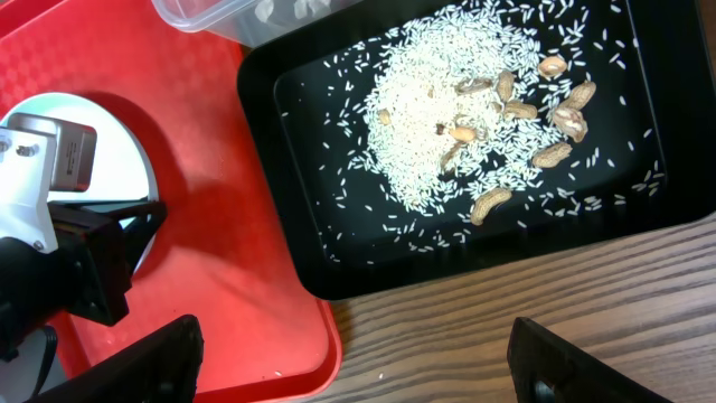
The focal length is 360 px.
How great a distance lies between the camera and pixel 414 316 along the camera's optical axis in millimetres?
293

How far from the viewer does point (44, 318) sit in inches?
8.24

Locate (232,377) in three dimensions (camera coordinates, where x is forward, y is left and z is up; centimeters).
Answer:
(34.0, 11.5, -16.7)

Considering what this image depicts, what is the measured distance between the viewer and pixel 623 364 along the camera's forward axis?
0.263 m

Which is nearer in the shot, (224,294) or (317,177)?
(317,177)

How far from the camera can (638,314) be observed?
0.841 ft

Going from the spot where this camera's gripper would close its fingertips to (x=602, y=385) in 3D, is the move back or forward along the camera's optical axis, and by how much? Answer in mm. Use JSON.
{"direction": "back", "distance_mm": 34}

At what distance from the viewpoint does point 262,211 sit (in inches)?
12.04

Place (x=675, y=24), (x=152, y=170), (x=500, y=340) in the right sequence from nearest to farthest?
(x=675, y=24), (x=500, y=340), (x=152, y=170)

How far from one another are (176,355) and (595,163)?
269mm

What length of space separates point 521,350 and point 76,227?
247 mm

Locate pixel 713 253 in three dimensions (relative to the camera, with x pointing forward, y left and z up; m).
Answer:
(0.240, -0.240, -0.035)

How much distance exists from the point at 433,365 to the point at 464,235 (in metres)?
0.112

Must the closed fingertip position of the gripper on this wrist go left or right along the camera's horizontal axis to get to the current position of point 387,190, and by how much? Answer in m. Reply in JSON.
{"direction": "right", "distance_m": 0.026}

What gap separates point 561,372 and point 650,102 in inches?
9.54

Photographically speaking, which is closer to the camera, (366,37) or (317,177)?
(366,37)

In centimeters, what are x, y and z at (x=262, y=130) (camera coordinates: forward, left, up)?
(26.9, 6.8, 5.2)

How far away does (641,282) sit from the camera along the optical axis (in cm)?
25.3

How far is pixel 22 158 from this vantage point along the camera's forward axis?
19.6 centimetres

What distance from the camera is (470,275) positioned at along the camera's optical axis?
0.279 meters

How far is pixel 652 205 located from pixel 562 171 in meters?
0.060

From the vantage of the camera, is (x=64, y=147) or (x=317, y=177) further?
(x=317, y=177)

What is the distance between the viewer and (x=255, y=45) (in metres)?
0.253

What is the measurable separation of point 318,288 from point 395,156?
114mm

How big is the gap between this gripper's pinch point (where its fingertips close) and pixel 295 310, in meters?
0.233

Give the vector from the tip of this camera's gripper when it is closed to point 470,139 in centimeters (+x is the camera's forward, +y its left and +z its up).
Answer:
(15.8, -8.1, 7.8)

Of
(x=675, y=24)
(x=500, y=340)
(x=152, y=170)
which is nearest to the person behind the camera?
(x=675, y=24)
